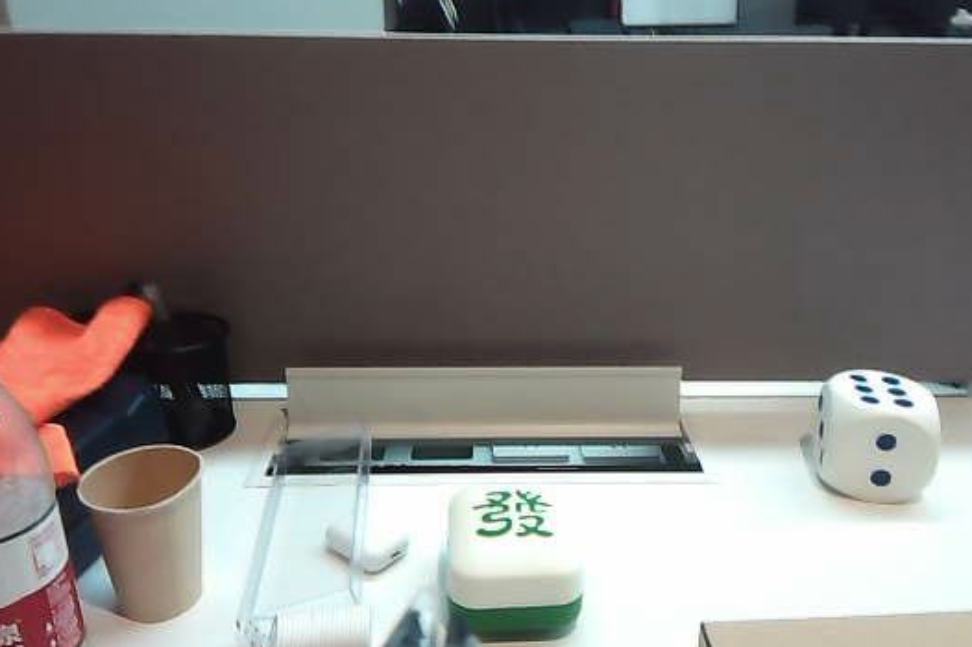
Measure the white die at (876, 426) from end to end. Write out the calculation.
True size ≈ 10.7 cm
Opposite edges: (876, 370), (876, 501)
Apparent size = 501 - 370 = 131 px
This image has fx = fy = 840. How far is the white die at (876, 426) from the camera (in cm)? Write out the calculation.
Distance from the camera = focal length * true size / apparent size = 840 * 10.7 / 131 = 68.6 cm
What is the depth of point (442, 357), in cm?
79.7
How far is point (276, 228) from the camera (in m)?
0.74
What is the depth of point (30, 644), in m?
0.44
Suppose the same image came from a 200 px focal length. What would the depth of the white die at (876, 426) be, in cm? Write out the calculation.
Distance from the camera = focal length * true size / apparent size = 200 * 10.7 / 131 = 16.3 cm
